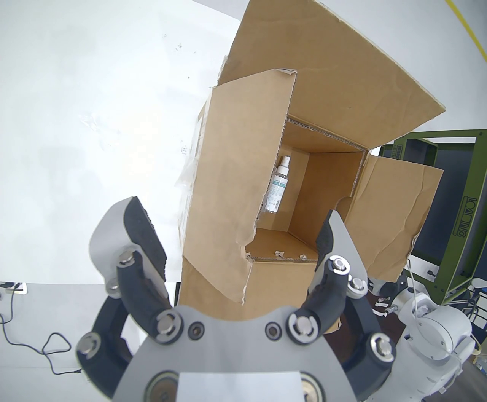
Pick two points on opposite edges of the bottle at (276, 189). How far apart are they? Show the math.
Physical size ≈ 14.2 cm
Edge pixels: (268, 212), (288, 155)
Size in the image = √((288 - 268)² + (212 - 155)²) = 60 px
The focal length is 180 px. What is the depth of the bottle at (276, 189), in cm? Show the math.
Depth = focal length × physical size / size in the image = 180 × 14.2 / 60 = 42.6 cm
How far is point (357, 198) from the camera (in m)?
0.355
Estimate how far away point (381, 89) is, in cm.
21.0
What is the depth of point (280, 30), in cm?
16.1
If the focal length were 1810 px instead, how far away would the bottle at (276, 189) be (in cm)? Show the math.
Depth = focal length × physical size / size in the image = 1810 × 14.2 / 60 = 428.4 cm
